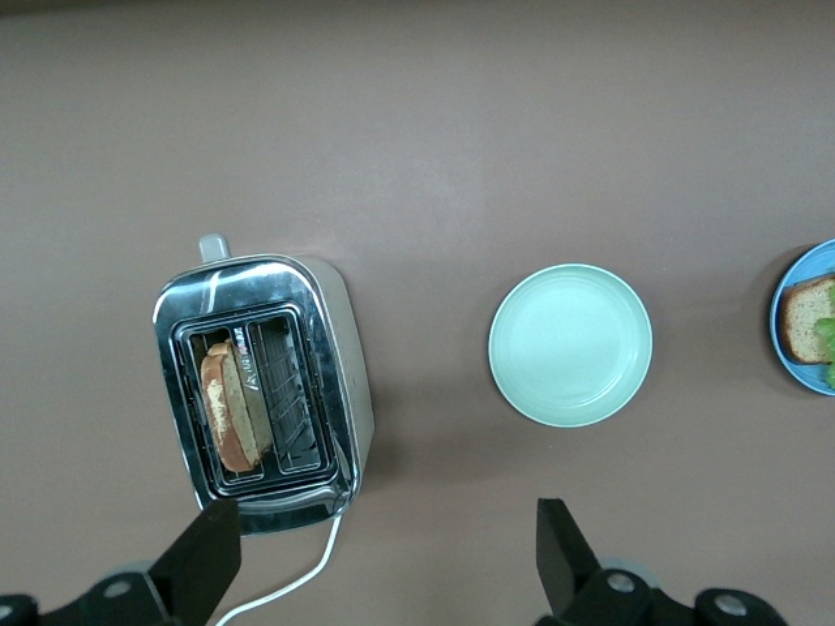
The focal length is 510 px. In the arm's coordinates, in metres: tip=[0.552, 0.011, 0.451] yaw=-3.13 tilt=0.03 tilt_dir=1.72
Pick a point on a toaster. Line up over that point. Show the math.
Toaster: pixel (282, 312)
Where the gripper would land: (411, 323)
Gap right in the image ~ -0.108 m
Gap up in the image ~ 0.036 m
Image right, in the arm's axes = (cos(yaw), sin(yaw)) = (cos(-3.13), sin(-3.13)) = (-1.000, -0.012)
Image up, in the arm's axes = (-sin(yaw), cos(yaw)) = (0.012, -1.000)
Move = gap right * image right + gap up * image up = -0.108 * (-1.000, -0.012) + 0.036 * (0.012, -1.000) = (0.108, -0.035) m
New position = tip + move = (0.552, 0.011) + (0.108, -0.035) = (0.660, -0.024) m
Length of the move = sqrt(0.108**2 + (-0.035)**2) = 0.114 m
Lined up already (within 0.02 m)? 0.114 >= 0.02, so no
